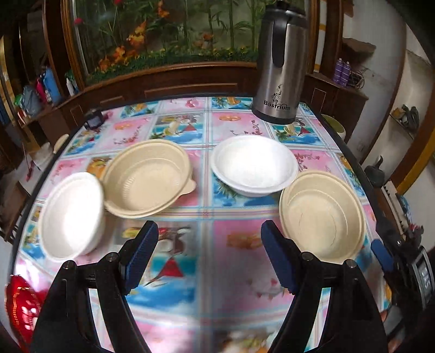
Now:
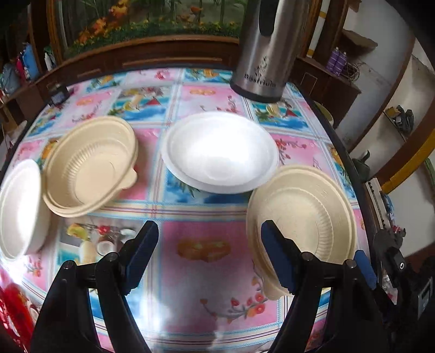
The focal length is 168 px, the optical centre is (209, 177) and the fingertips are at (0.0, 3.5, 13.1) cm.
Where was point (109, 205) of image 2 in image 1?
[166, 211]
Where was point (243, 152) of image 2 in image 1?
[271, 165]
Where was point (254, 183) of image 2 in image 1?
[282, 185]
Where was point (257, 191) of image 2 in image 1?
[283, 194]
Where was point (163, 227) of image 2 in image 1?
[214, 226]
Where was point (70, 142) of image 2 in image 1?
[123, 160]
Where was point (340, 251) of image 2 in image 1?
[351, 242]
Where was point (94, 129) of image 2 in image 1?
[145, 150]
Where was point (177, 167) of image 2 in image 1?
[226, 177]
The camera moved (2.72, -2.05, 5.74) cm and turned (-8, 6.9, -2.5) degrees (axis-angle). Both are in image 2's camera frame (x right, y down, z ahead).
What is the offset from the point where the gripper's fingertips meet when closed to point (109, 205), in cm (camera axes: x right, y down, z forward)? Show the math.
Match in image 1: (166, 211)
Lens distortion: too large to triangulate
Depth by eye ≈ 17.7 cm
Right of the camera ≈ -12.1 cm
Down from the camera ≈ 3.4 cm
Offset = (right, down, depth) − fingertips = (-12.1, 3.4, 17.7) − (0.0, 3.5, 13.1) = (-12.1, -0.1, 4.6) cm
Between the fingers? no
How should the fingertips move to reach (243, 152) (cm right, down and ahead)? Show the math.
Match in image 1: (271, 165)
Lens distortion: small
With the camera's turn undone = (271, 165) rotated by (8, -6.9, 2.5) degrees = (251, 144)
Parallax in x = 251 − 243 = 8 px, too small to triangulate
Depth by eye ≈ 19.7 cm
Right of the camera = (x − centre x) × depth ÷ focal length = (243 − 209) × 19.7 ÷ 168 = 4.0 cm
Down from the camera = (y − centre y) × depth ÷ focal length = (152 − 177) × 19.7 ÷ 168 = -2.9 cm
Offset = (right, down, depth) − fingertips = (4.0, -2.9, 19.7) − (0.0, 3.5, 13.1) = (4.0, -6.4, 6.6) cm
Between the fingers? no
